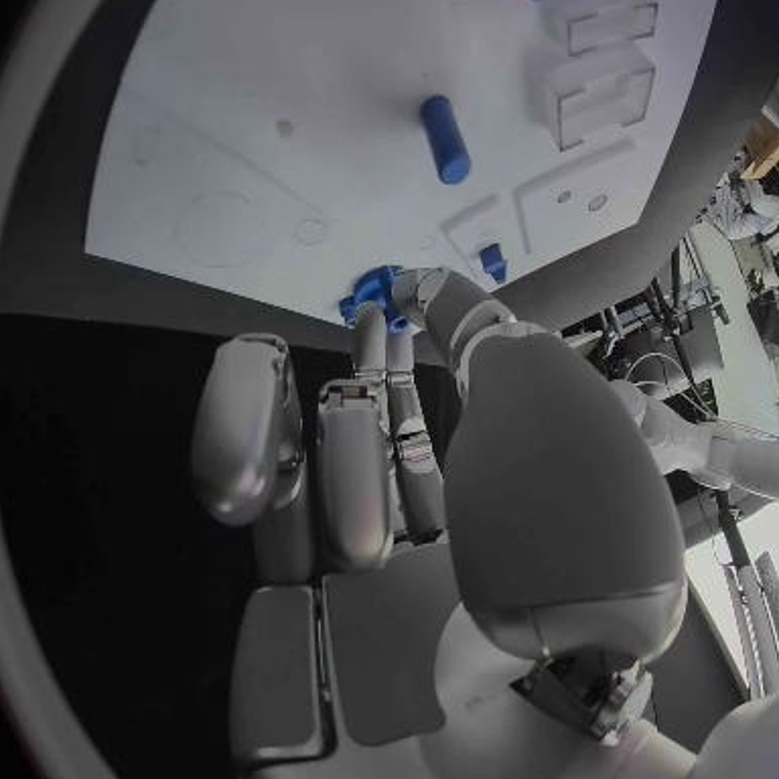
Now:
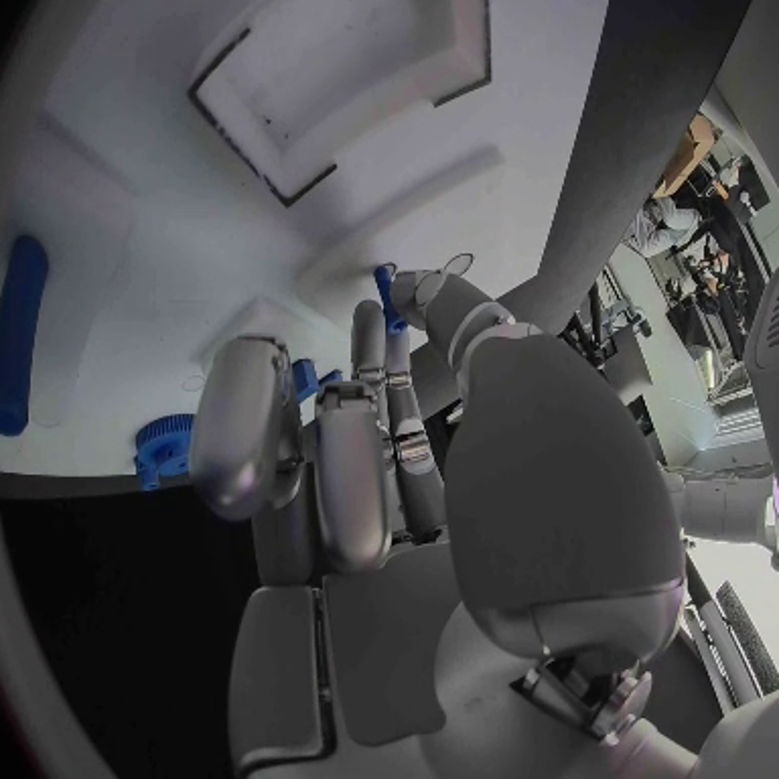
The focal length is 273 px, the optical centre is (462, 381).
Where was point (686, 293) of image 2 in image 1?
[768, 286]
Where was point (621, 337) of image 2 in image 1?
[698, 316]
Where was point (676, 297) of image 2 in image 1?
[757, 288]
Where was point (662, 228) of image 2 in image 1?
[748, 212]
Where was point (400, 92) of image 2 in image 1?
[609, 115]
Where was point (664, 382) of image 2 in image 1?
[735, 373]
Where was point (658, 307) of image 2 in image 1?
[738, 294]
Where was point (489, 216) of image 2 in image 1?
[620, 174]
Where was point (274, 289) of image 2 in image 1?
[507, 188]
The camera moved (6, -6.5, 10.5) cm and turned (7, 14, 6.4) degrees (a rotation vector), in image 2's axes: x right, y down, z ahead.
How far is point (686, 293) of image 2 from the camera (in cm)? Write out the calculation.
Match in image 1: (768, 286)
Lens distortion: too large to triangulate
Depth by eye ≈ 229.3 cm
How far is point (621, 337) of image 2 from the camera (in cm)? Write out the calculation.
Match in image 1: (698, 316)
Lens distortion: too large to triangulate
Depth by eye ≈ 143.1 cm
